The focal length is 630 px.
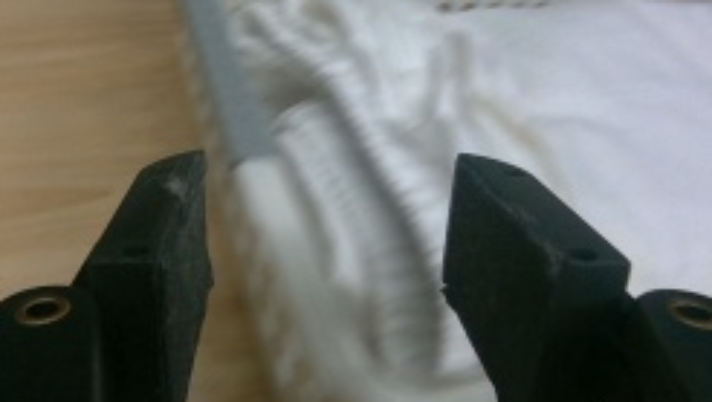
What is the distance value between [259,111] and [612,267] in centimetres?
10.0

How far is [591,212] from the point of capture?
7.40 inches

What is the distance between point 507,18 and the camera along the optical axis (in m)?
0.246

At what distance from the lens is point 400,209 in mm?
164

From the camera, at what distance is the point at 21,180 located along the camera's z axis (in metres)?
0.214

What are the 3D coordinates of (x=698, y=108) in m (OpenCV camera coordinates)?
(0.117, -0.032, 0.232)

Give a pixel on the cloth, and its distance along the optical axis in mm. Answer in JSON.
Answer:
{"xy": [354, 218], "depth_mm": 167}

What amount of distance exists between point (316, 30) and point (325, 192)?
0.231ft

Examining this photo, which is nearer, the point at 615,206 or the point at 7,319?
the point at 7,319

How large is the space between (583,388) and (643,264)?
0.377 feet

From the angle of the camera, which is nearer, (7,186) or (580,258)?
(580,258)

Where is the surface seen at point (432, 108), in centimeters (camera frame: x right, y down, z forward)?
(2.2, -2.8, 19.2)

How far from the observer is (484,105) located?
0.198 metres

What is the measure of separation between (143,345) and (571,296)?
0.051m

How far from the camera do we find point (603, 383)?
0.265 feet

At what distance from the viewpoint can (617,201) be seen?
193 millimetres

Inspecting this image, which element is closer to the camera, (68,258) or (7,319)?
(7,319)

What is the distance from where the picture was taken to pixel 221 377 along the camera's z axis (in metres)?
0.194
